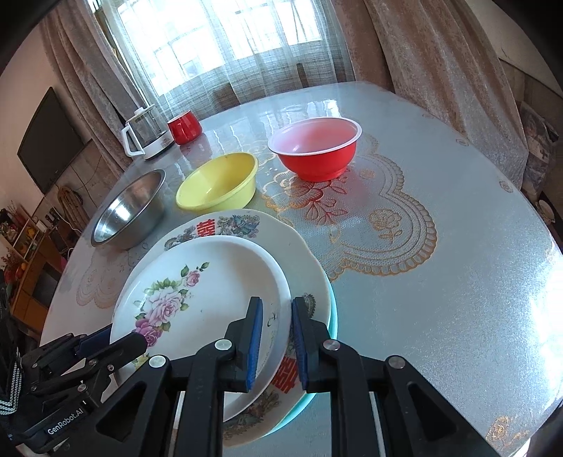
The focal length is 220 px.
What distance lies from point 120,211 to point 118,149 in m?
1.008

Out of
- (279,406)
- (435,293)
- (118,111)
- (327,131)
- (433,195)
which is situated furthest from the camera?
(118,111)

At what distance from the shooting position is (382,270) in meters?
0.175

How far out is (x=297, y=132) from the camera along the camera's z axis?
0.902 feet

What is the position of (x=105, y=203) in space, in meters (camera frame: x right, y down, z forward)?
(-0.562, -0.135, 0.533)

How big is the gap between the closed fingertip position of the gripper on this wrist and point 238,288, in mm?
45

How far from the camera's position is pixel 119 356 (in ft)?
0.346

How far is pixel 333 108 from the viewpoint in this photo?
0.433 metres

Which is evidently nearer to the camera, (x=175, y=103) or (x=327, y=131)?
(x=327, y=131)

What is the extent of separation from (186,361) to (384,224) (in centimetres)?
20.8

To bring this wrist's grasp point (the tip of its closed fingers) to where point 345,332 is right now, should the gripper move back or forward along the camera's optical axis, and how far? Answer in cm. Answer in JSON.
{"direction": "forward", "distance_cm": 2.4}

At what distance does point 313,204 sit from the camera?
0.817 ft

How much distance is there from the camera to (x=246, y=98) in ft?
2.825

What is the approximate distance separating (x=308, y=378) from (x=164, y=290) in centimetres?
15.7

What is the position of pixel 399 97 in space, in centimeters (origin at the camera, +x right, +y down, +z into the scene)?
(33.7, -40.4, 41.7)

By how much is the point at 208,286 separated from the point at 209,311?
0.070ft

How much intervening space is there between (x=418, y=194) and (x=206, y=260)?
0.243m

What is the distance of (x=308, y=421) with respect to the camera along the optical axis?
0.384 feet

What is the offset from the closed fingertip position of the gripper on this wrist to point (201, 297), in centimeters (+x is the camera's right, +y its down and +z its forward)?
(-6.4, 0.8, 4.1)

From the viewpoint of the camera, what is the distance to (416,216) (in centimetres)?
19.6

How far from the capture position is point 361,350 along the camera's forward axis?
5.52 inches

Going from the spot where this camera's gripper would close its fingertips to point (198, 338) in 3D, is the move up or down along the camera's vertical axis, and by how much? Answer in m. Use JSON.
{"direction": "down", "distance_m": 0.038}

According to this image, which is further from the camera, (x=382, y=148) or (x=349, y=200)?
(x=382, y=148)

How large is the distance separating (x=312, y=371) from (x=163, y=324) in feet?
0.480

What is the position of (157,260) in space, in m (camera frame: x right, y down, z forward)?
(-0.109, 0.014, 0.176)

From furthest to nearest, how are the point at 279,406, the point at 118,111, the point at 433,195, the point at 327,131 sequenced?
the point at 118,111 > the point at 327,131 > the point at 433,195 > the point at 279,406

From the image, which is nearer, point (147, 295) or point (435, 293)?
point (435, 293)
